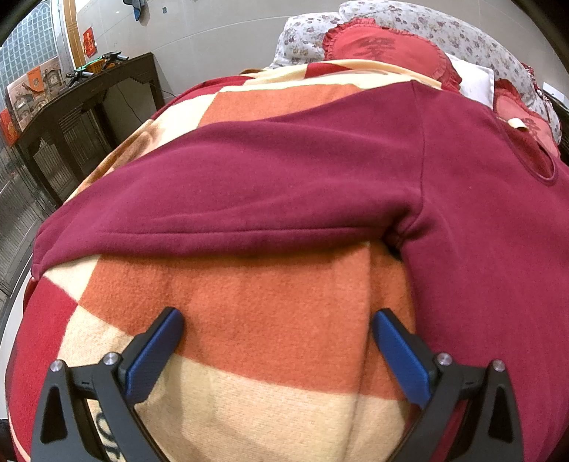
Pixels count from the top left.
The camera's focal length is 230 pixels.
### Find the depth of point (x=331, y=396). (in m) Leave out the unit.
0.069

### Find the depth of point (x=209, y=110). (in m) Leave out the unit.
0.220

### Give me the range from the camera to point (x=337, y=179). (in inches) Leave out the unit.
4.9

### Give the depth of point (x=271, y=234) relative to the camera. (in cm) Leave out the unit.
10.8

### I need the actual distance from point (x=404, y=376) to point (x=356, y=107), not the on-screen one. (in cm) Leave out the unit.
18.9

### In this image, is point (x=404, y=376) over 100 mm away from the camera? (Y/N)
N

